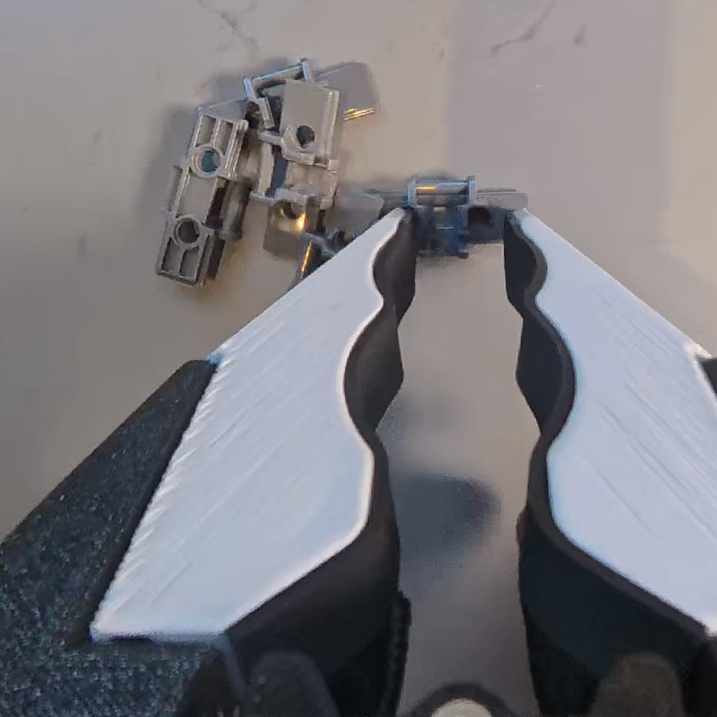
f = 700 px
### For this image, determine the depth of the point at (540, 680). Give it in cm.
The camera is 16.6 centimeters from the point at (540, 680).

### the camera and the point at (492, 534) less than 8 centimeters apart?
nope

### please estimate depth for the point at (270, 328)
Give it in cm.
About 10.4 centimeters.

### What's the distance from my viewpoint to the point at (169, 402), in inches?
Somewhere near 3.7 inches.

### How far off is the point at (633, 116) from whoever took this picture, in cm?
Close to 14.3 centimeters.

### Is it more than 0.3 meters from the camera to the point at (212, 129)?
nope

